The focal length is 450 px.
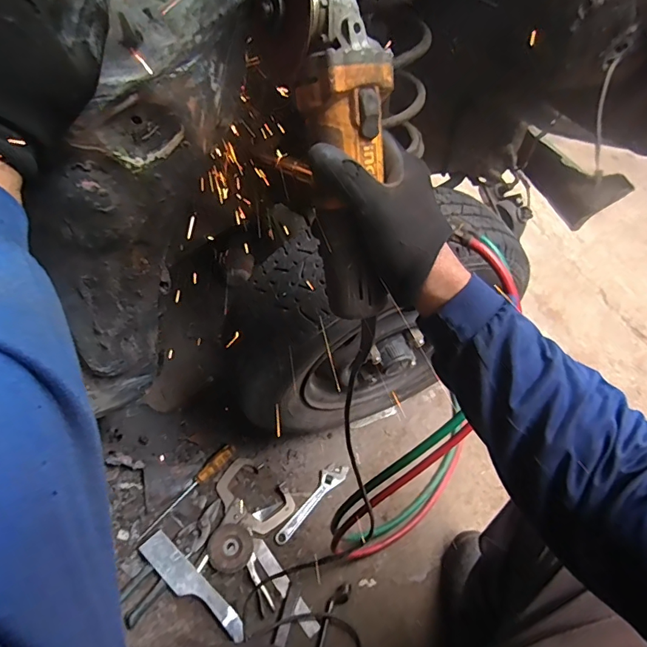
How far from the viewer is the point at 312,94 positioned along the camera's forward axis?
0.329 meters

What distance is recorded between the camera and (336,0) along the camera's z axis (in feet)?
0.995

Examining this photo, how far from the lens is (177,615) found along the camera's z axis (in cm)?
77.8

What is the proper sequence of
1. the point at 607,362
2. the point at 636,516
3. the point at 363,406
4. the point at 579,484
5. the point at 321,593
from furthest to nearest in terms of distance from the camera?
1. the point at 607,362
2. the point at 363,406
3. the point at 321,593
4. the point at 579,484
5. the point at 636,516

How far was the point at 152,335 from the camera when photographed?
0.493 m

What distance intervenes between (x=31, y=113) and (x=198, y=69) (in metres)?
0.126

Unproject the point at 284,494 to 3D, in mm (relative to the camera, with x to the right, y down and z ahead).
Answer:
(-79, 352, 920)

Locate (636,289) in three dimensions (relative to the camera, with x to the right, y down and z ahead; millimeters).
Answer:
(1042, -112, 1488)

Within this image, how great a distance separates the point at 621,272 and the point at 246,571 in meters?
1.496

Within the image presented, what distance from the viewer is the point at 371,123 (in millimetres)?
337

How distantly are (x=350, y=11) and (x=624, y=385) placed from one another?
134.8 cm

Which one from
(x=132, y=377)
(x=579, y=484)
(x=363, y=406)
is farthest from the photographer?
(x=363, y=406)

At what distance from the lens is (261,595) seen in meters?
0.803

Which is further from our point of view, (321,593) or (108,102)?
(321,593)

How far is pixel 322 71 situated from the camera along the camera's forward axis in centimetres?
31.6

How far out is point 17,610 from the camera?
0.137 meters

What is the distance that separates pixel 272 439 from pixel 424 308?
0.714m

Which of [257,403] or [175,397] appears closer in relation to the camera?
[257,403]

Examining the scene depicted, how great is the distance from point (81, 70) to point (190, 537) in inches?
32.36

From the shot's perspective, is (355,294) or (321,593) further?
(321,593)

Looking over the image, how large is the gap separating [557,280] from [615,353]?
0.972 ft

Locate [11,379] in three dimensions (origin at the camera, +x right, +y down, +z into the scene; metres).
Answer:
(-0.127, 0.023, 0.182)

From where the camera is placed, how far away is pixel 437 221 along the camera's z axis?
358 millimetres
